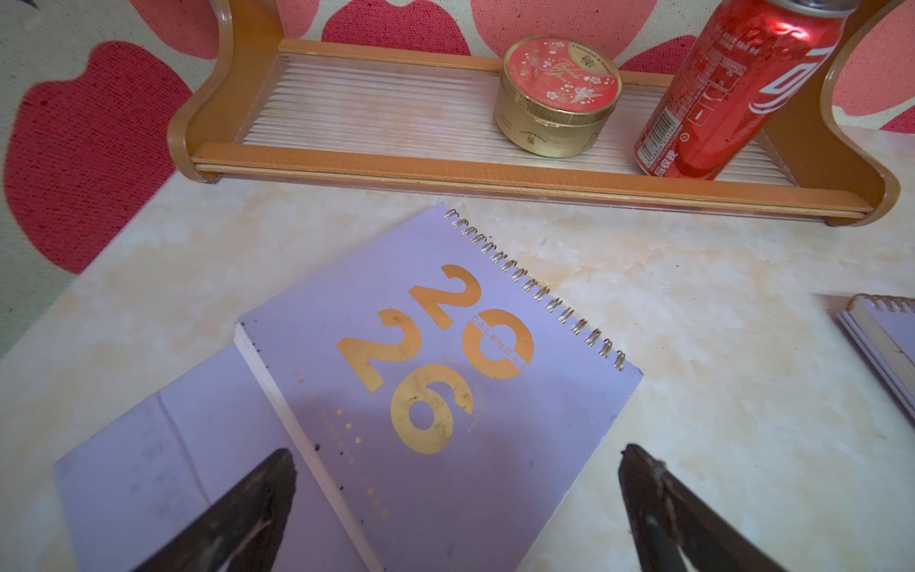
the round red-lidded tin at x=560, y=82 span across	8.9 centimetres
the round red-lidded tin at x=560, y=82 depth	25.4 centimetres
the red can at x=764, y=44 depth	17.3 centimetres
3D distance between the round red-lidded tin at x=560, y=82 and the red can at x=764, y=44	11.9 centimetres
